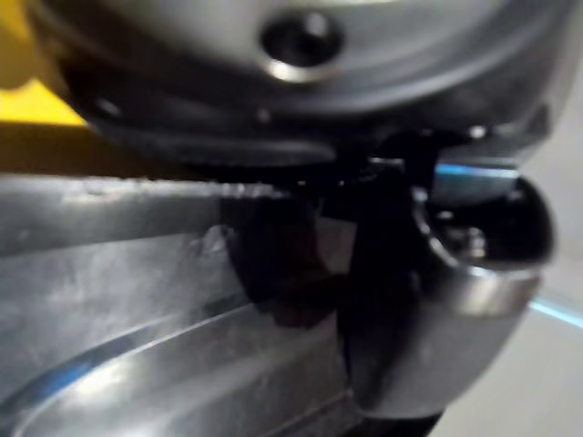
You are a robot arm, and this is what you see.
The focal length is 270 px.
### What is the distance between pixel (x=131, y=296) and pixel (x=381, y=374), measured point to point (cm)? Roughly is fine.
8 centimeters

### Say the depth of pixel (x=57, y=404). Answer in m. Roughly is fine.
0.08 meters

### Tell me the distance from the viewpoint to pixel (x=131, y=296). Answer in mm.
84 millimeters

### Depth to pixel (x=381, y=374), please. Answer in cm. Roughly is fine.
6 centimeters

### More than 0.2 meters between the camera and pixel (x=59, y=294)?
no

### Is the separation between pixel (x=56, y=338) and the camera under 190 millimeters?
yes

